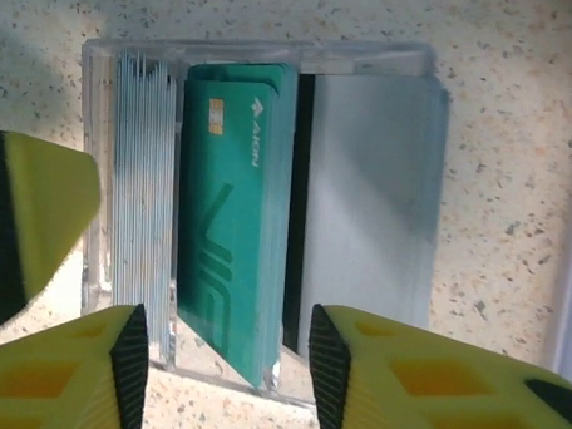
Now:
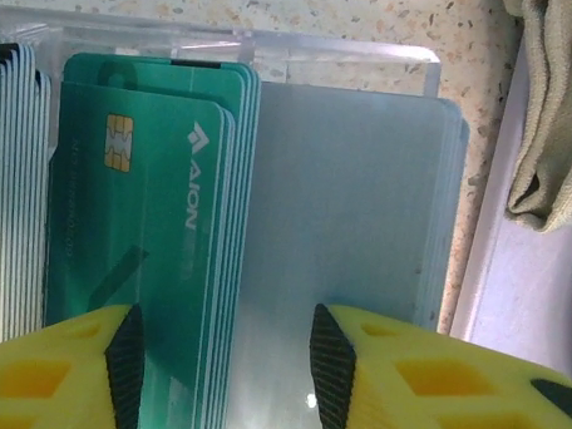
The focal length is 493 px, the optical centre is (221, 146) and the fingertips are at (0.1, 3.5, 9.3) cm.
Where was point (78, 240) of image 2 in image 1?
[197, 180]
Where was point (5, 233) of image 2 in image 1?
[151, 175]
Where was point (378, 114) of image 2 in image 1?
[378, 91]
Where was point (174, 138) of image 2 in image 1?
[244, 108]
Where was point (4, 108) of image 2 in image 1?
[150, 100]
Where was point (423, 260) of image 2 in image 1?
[415, 195]
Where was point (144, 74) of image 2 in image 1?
[230, 72]
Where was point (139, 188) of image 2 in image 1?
[227, 144]
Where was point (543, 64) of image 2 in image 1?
out of view
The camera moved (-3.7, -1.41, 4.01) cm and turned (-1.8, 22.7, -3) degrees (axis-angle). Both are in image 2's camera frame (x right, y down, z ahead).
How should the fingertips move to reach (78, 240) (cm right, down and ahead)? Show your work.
In image 1: (197, 180)
Lens distortion: small
With the camera's turn undone = (197, 180) rotated by (1.8, -22.7, 3) degrees = (-15, 160)
Disparity in x = -15 - 78 = -93 px
Pixels from centre = -15 - 221 = -236 px
Depth = (focal length × move right - pixels from centre × move ahead) / disparity = (493 × (-3.7) - (-236) × 4.01) / (-93) = (-1824.1 - (-946.36)) / (-93) = -877.74 / (-93) = 9.4 cm
Right of the camera = (x - centre x) × depth / focal length = (78 - 221) × 9.4 / 493 = -2.7 cm
Down from the camera = (y - centre y) × depth / focal length = (240 - 146) × 9.4 / 493 = 1.8 cm
Offset = (right, down, depth) - fingertips = (-2.7, 1.8, 9.4) - (0.1, 3.5, 9.3) = (-2.8, -1.7, 0.1) cm
Would the fingertips close on that exact spot? maybe
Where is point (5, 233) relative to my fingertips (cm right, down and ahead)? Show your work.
In image 1: (151, 175)
Lens distortion: small
With the camera's turn undone = (151, 175) rotated by (1.8, -22.7, 3) degrees = (-74, 153)
Disparity in y = 153 - 233 = -80 px
Pixels from centre = 153 - 146 = 7 px
Depth = (focal length × move down - pixels from centre × move ahead) / disparity = (493 × (-1.41) - 7 × 4.01) / (-80) = (-695.13 - 28.07) / (-80) = -723.2 / (-80) = 9.0 cm
Right of the camera = (x - centre x) × depth / focal length = (5 - 221) × 9.0 / 493 = -3.9 cm
Down from the camera = (y - centre y) × depth / focal length = (233 - 146) × 9.0 / 493 = 1.6 cm
Offset = (right, down, depth) - fingertips = (-3.9, 1.6, 9.0) - (0.1, 3.5, 9.3) = (-4.0, -1.9, -0.3) cm
Would the fingertips close on that exact spot? no
